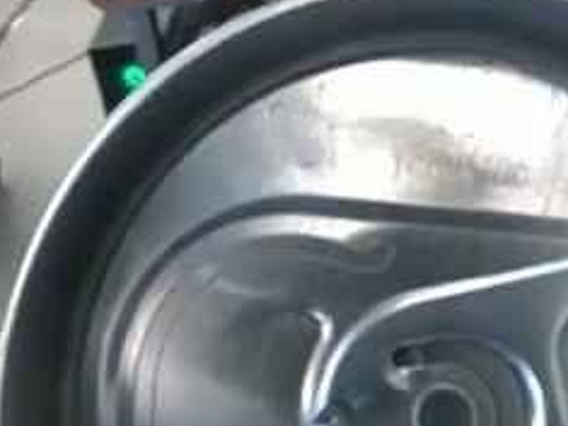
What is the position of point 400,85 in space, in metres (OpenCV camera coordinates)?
(0.010, -0.011, 0.070)

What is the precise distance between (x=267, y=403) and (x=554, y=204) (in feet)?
0.098

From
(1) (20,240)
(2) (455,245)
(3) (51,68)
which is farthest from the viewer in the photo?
(3) (51,68)

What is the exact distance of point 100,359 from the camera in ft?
0.223

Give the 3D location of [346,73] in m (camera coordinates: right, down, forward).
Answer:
(0.006, -0.013, 0.071)

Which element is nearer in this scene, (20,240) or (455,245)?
(455,245)

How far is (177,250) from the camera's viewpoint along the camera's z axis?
0.226 ft

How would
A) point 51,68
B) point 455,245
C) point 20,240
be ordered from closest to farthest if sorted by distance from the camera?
point 455,245 → point 20,240 → point 51,68

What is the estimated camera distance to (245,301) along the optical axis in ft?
0.222

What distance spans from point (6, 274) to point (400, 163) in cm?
241.0

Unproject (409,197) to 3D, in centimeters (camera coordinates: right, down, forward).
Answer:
(1.1, -0.1, 6.8)

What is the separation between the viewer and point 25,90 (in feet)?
10.656

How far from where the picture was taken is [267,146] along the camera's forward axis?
70 mm

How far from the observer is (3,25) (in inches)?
149.45

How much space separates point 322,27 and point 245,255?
2.1 cm

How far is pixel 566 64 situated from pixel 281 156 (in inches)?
1.05

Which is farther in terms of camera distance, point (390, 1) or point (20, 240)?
point (20, 240)

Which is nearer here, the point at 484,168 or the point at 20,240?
the point at 484,168

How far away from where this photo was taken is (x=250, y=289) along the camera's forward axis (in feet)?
0.222

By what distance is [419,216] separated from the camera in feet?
0.220

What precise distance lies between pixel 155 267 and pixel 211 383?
0.036 feet

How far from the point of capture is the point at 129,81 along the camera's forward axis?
2.279m
